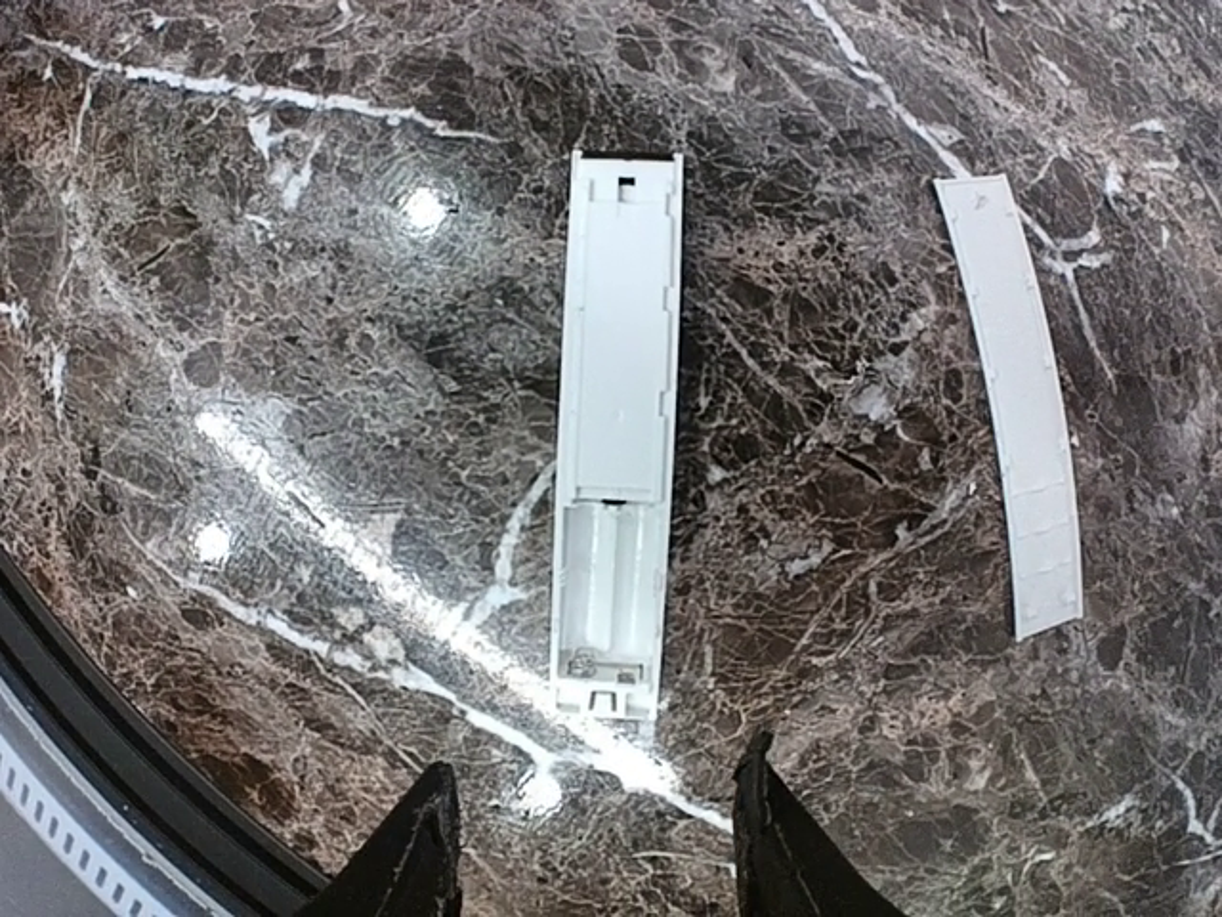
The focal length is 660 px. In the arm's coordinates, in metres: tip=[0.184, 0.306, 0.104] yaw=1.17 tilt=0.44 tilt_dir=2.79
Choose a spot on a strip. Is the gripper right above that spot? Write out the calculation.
Strip: pixel (978, 205)
Where the gripper would land: (603, 655)
Error right in the picture: about 0.122 m
Error up in the picture: about 0.131 m
Picture right, in the arm's axes = (cos(yaw), sin(yaw)) = (cos(1.17), sin(1.17)) = (0.390, 0.921)
Picture up, in the arm's axes = (-sin(yaw), cos(yaw)) = (-0.921, 0.390)
Move = error right * picture right + error up * picture up = 0.122 * (0.390, 0.921) + 0.131 * (-0.921, 0.390) = (-0.073, 0.163) m
Target = tip + move = (0.184, 0.306) + (-0.073, 0.163) = (0.111, 0.469) m
Distance to move = sqrt((-0.073)^2 + 0.163^2) = 0.179 m
Lined up (within 0.02 m)? 0.179 >= 0.02, so no
